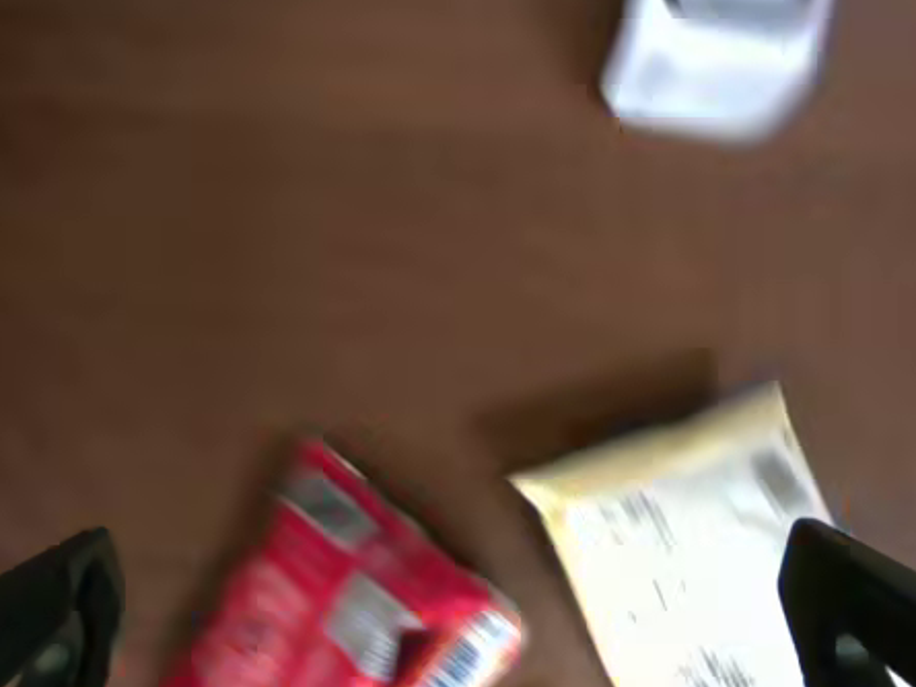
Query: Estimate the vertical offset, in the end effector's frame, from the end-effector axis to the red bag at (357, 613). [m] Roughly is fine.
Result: Down: 0.15 metres.
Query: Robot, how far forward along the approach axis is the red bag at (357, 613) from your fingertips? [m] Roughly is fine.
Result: 0.12 metres.
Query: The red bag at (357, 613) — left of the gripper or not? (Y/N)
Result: Y.
